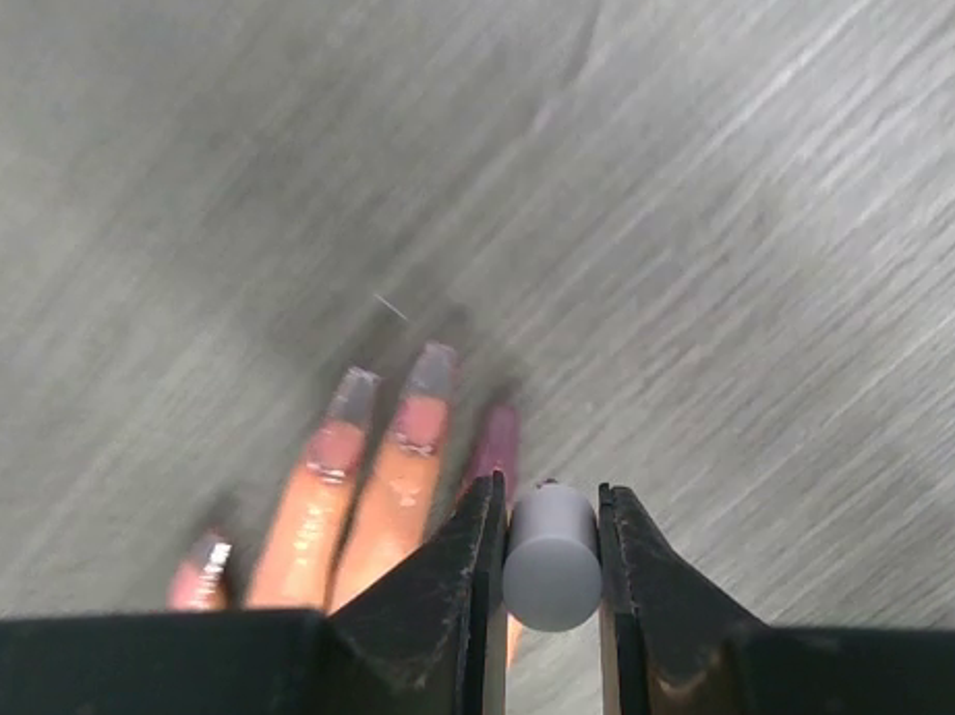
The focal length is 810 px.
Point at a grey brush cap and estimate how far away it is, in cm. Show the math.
Location: (552, 558)
Edge pixels: (545, 630), (566, 486)
Size in pixels = √((566 - 545)² + (630 - 486)²) = 146 px
Real size ≈ 2.4 cm
Distance = focal length × real size / size in pixels = 810 × 2.4 / 146 = 13.3 cm
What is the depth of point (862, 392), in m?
0.194
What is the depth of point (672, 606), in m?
0.089
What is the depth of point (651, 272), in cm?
18.0
